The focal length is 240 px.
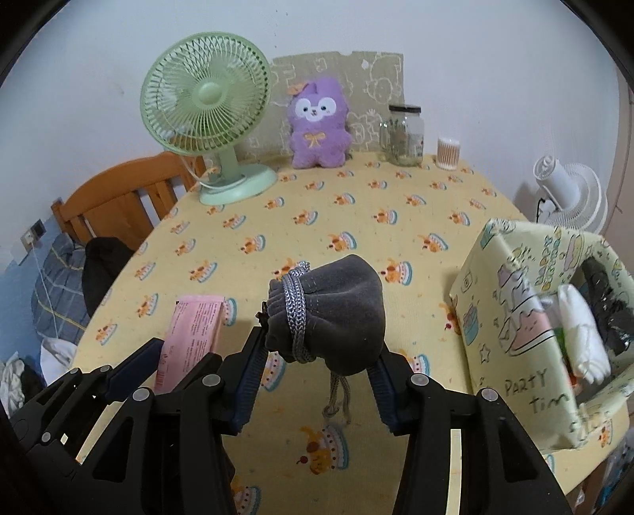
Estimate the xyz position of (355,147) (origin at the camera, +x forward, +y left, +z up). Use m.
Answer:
(0.572, -0.105, 0.321)

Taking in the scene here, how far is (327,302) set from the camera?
0.321 feet

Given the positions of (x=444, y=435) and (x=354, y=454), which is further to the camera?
(x=354, y=454)

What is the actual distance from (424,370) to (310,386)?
0.09 metres

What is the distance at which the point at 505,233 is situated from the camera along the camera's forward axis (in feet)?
0.46

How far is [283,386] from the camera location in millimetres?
177

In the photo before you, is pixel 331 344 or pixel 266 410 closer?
pixel 331 344

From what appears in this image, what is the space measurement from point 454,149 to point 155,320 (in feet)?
2.07

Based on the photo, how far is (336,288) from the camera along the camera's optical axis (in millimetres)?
104

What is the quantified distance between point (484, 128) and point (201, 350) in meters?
0.78

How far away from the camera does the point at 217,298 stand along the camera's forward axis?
154 mm

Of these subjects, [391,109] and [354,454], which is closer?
[354,454]

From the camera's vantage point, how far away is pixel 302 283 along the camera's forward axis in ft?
0.34

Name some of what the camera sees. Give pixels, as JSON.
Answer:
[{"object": "white fan", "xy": [571, 190]}]

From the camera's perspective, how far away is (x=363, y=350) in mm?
91

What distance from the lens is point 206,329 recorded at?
0.454 feet

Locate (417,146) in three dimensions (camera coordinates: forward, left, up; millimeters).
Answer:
(452, -226, 275)

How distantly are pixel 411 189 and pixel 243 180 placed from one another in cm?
32.1
